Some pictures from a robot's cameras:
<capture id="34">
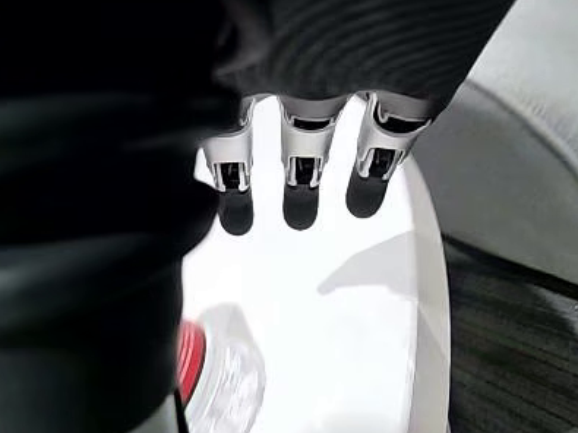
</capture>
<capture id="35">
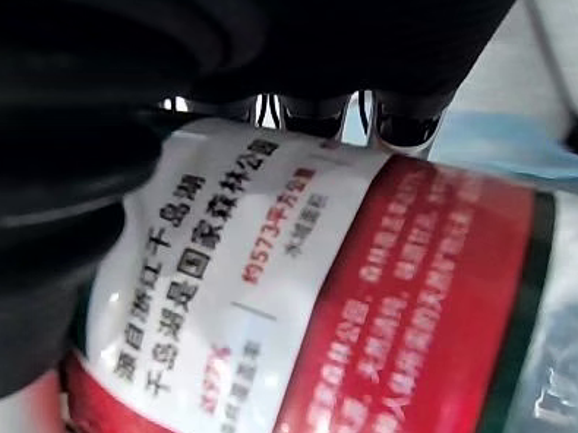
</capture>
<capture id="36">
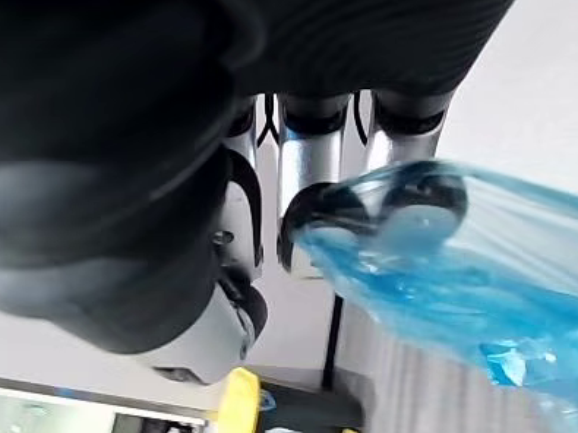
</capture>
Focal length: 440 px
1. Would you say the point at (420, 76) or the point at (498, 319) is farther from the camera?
Looks like the point at (498, 319).
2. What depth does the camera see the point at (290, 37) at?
It's about 66 mm away.
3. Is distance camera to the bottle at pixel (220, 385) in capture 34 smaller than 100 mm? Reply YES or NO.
NO
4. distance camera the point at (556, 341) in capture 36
154 mm from the camera.
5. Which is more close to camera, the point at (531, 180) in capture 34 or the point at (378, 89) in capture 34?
The point at (378, 89) in capture 34 is closer to the camera.
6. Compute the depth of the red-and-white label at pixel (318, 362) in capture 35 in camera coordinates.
Its depth is about 61 mm.
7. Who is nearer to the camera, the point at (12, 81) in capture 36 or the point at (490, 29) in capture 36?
The point at (12, 81) in capture 36 is nearer the lens.
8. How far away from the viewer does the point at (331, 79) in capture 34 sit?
Maybe 78 mm.
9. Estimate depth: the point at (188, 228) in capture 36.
That's 65 mm.
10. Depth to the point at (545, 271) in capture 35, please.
It's roughly 64 mm from the lens.
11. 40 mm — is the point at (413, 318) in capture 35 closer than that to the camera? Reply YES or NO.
NO
